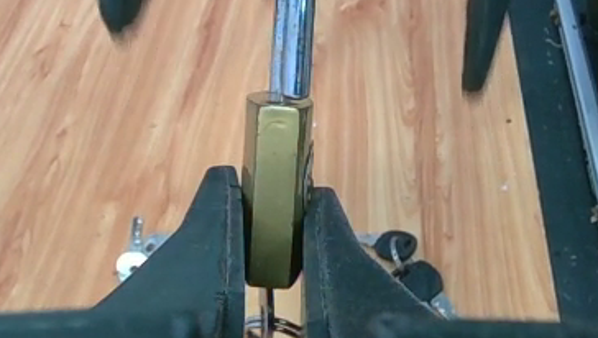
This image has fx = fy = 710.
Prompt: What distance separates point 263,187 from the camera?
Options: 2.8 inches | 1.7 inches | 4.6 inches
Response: 4.6 inches

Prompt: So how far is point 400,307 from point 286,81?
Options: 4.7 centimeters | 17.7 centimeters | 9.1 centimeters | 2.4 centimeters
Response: 4.7 centimeters

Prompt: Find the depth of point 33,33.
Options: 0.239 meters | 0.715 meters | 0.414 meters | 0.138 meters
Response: 0.715 meters

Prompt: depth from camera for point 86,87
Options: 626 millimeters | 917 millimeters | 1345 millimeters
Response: 626 millimeters

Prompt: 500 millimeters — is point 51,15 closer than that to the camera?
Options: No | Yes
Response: No

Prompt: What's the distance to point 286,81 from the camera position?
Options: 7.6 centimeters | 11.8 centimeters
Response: 11.8 centimeters

